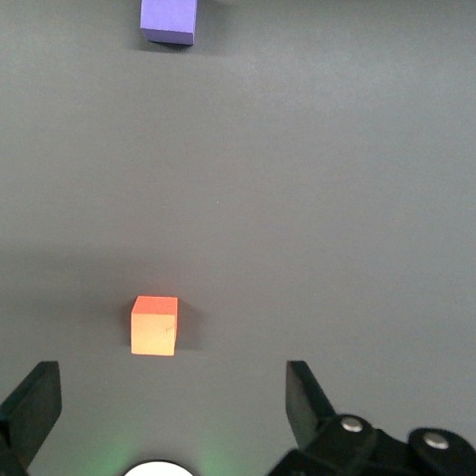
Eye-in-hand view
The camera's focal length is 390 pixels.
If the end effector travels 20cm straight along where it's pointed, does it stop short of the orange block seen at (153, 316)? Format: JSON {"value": true}
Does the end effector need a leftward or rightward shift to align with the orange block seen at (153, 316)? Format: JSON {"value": "left"}
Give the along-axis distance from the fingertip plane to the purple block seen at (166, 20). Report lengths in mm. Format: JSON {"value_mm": 305}
